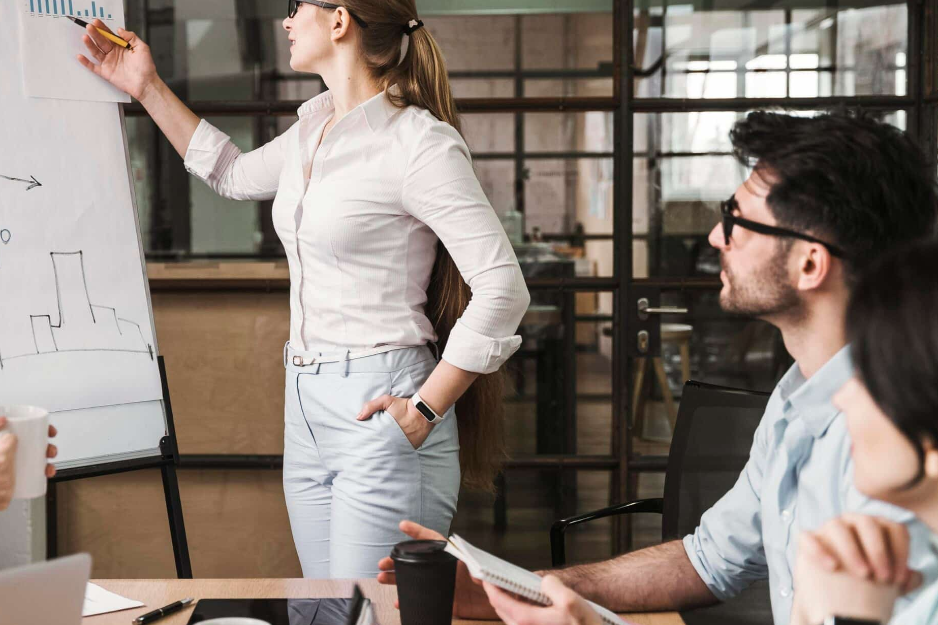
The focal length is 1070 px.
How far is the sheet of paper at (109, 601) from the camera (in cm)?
150.3
